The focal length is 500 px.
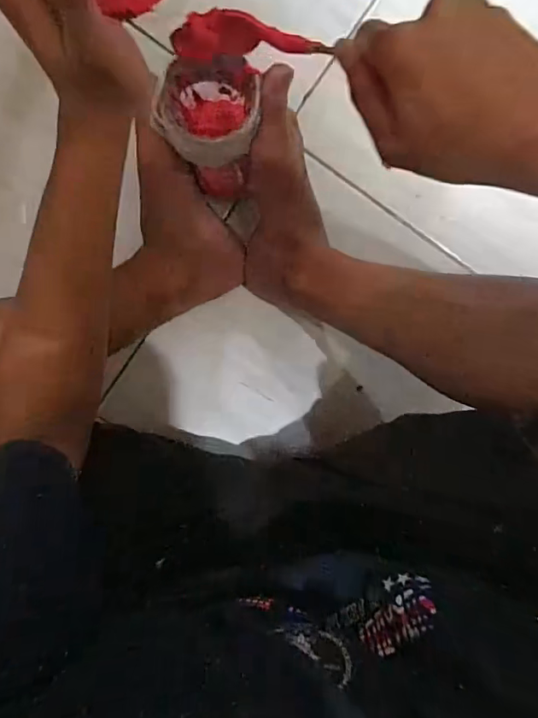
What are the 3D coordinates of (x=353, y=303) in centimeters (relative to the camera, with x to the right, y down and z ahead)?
(7.6, -4.9, 45.0)

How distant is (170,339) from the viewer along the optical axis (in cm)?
60.1

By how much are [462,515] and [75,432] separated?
30.4 centimetres

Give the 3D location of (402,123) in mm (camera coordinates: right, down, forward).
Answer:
(69, -121, 257)

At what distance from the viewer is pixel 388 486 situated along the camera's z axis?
1.413ft

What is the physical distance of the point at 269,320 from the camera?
0.597 metres

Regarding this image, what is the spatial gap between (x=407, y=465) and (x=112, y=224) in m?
0.302

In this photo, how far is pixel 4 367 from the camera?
35.5 centimetres

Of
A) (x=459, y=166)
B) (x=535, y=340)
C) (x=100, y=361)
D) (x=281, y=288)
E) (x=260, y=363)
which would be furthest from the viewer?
(x=260, y=363)

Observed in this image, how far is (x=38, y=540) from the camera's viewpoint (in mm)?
365

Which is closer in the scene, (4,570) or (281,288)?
(4,570)

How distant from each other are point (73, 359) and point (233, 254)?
232mm

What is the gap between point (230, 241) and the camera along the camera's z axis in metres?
0.541

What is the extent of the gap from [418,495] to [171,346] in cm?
33.1

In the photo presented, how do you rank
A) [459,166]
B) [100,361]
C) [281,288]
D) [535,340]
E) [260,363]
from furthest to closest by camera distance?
[260,363] → [281,288] → [100,361] → [535,340] → [459,166]

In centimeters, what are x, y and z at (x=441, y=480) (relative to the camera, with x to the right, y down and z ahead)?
(13.8, 9.7, 40.1)

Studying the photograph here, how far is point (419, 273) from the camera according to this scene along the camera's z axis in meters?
0.404

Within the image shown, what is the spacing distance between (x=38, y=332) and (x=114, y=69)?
0.184 metres

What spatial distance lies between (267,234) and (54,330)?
227 mm

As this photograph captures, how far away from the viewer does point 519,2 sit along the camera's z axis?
1.837ft

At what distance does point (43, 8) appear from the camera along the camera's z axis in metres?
0.249

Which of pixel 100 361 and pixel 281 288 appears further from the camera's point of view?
pixel 281 288

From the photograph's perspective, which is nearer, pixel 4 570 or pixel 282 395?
pixel 4 570
